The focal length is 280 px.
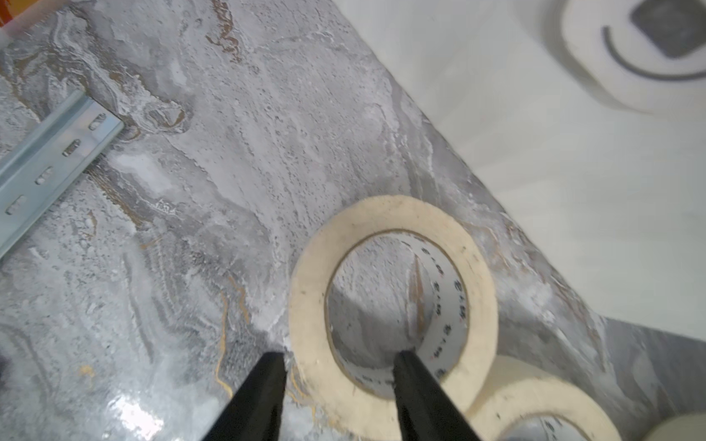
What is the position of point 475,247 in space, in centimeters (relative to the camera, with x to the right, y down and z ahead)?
(7.0, 1.4, 16.5)

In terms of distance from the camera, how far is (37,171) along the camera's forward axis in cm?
14.6

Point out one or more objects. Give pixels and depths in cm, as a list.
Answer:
- table (204, 191): 17.0 cm
- metal rail (25, 188): 14.5 cm
- white case (552, 169): 15.1 cm

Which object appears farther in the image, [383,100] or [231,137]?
[383,100]

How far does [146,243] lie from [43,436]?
100 millimetres

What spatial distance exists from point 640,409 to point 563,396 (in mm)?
107

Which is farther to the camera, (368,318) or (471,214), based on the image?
(471,214)

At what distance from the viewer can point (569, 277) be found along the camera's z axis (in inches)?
7.88

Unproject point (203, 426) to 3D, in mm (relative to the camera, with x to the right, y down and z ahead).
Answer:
(-83, 106, 155)

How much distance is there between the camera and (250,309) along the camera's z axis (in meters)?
0.168

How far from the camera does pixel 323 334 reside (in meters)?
0.140

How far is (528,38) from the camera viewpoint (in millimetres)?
115

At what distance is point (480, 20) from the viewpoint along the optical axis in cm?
12.6

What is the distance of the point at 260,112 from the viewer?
18.3 centimetres

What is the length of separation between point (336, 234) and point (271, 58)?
129 millimetres

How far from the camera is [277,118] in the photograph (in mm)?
185

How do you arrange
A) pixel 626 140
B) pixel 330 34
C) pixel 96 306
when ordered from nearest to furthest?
pixel 626 140 < pixel 96 306 < pixel 330 34

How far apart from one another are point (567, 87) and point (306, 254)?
0.132 meters
